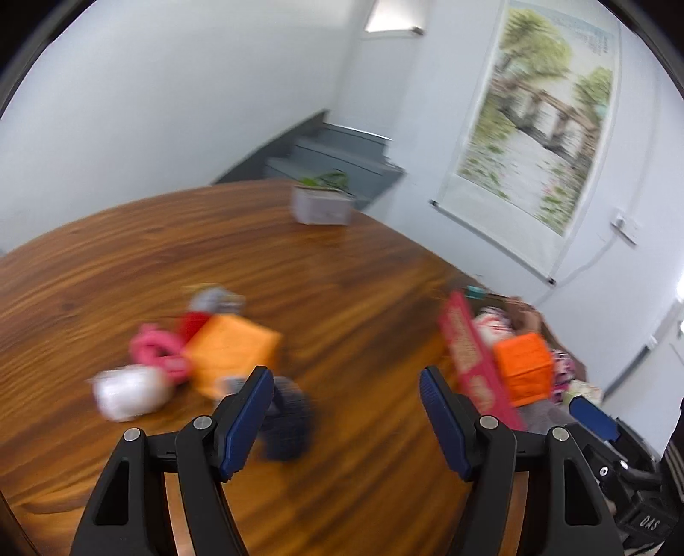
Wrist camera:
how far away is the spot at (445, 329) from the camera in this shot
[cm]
It's about 34.7 centimeters away.
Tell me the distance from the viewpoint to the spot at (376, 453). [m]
Roughly 0.199 meters.
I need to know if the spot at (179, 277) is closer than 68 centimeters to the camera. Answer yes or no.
Yes
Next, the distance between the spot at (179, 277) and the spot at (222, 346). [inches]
About 7.5 inches, straight-line.
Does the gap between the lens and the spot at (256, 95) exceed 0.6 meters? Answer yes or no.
Yes
